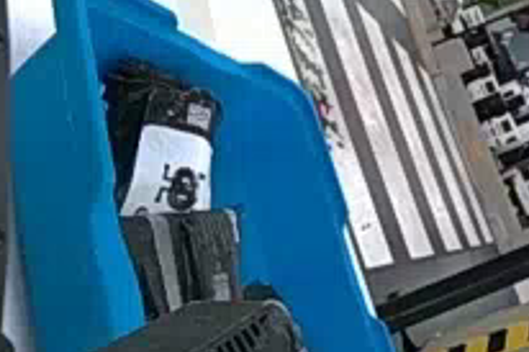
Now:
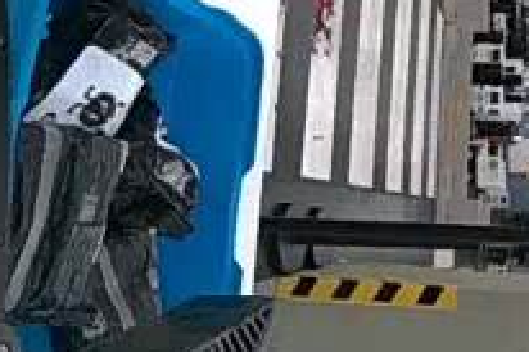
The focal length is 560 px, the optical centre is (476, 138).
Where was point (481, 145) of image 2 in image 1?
[513, 175]
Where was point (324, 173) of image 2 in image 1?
[386, 257]
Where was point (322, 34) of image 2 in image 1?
[329, 130]
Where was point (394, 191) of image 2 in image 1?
[455, 250]
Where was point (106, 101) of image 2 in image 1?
[187, 177]
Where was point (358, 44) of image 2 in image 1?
[364, 126]
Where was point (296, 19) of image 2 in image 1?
hidden
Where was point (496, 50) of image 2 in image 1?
[488, 81]
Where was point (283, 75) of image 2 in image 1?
hidden
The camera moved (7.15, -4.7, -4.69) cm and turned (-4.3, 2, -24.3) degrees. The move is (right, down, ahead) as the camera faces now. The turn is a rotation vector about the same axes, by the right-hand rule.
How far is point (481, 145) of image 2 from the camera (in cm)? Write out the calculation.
In image 1: (513, 175)
Lens distortion: small
Without the rotation = (513, 175) rotated by (4.3, -2, 24.3) degrees = (484, 142)
Parallax in x = 484 - 481 = 3 px, too small to triangulate
Depth ≈ 893.5 cm
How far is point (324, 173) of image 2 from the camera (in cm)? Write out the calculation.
In image 1: (386, 257)
Lens distortion: small
Without the rotation = (386, 257) rotated by (4.3, -2, 24.3) degrees = (335, 164)
Parallax in x = 335 - 324 = 11 px
Pixels from centre = 335 - 476 = -141 px
Depth = (focal length * move right - pixels from centre * move ahead) / parallax = (560 * 7.15 - (-141) * (-4.69)) / 11 = (4004 - 661.29) / 11 = 3342.71 / 11 = 303.9 cm
